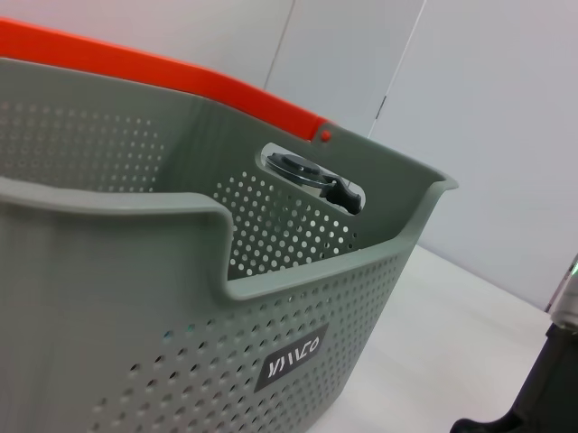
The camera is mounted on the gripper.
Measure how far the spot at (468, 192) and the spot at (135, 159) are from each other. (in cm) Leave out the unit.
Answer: 60.6
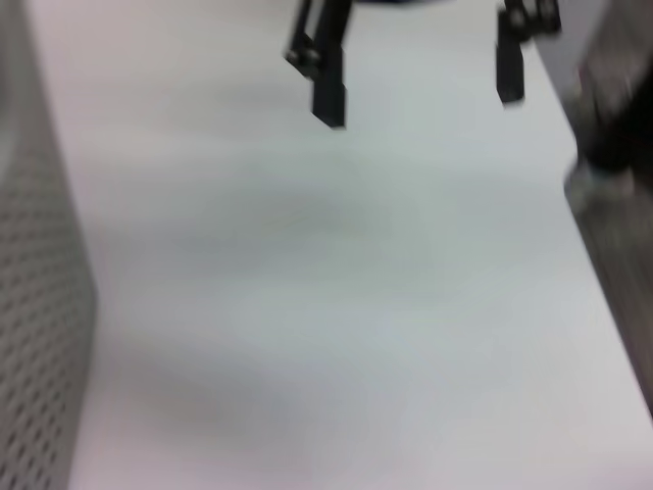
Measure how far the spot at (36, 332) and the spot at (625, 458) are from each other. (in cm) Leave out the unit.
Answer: 26.8
